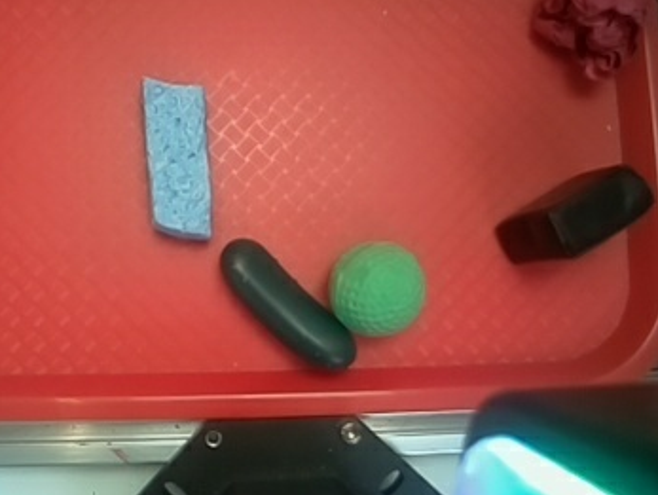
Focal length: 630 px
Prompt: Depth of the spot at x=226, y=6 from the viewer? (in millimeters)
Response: Approximately 299 mm

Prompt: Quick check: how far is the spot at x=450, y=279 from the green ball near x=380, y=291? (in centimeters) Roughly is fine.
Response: Approximately 5 cm

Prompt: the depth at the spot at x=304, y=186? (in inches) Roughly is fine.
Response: Approximately 12 in

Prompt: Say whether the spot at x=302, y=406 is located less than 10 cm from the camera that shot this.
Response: No

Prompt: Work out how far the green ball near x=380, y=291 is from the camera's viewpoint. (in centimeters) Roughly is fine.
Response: Approximately 26 cm

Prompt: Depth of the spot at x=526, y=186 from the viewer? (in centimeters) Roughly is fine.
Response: Approximately 32 cm

